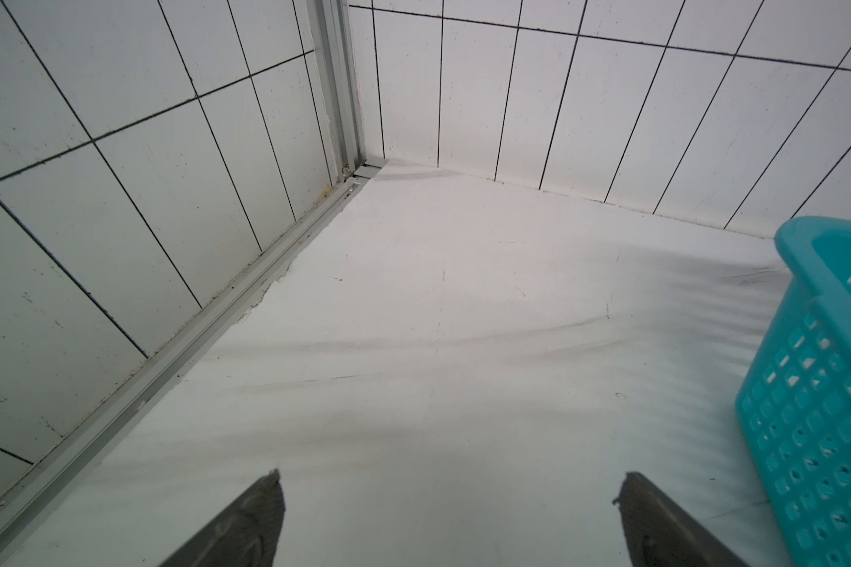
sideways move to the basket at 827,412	Right 6.4in
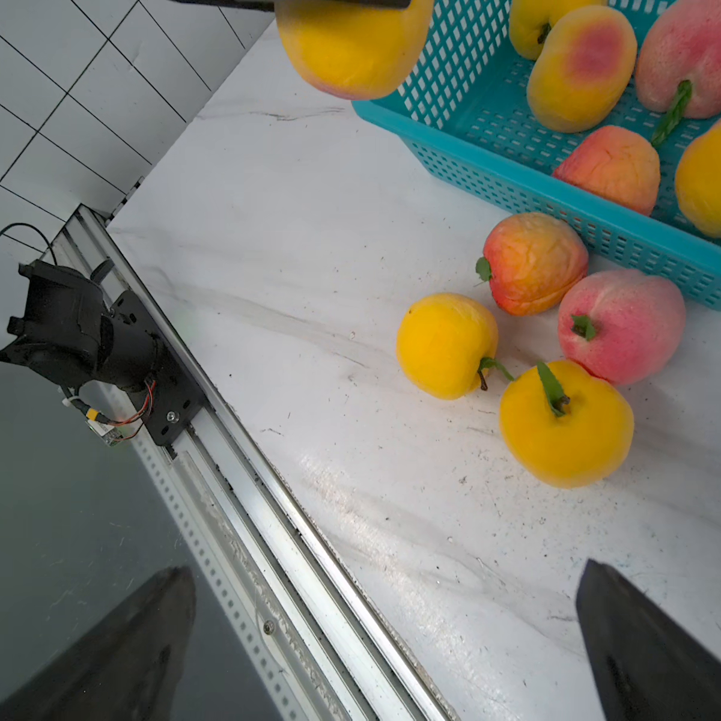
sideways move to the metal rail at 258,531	Left 4.6in
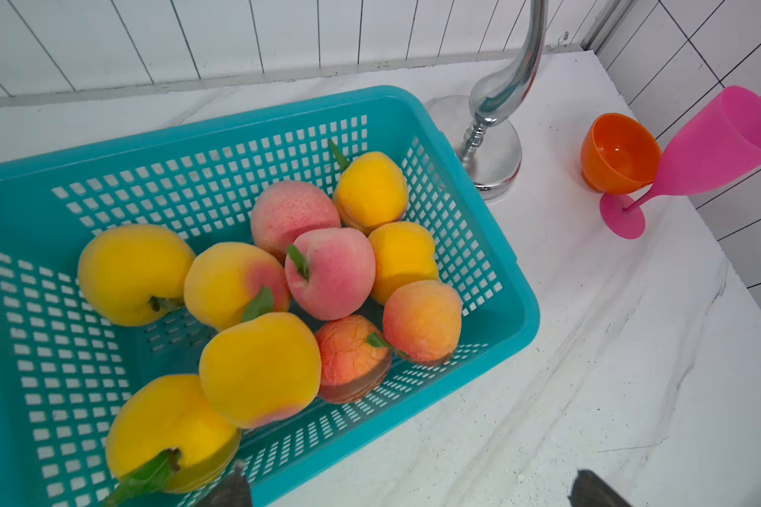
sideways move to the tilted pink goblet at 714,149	Right 12.5in
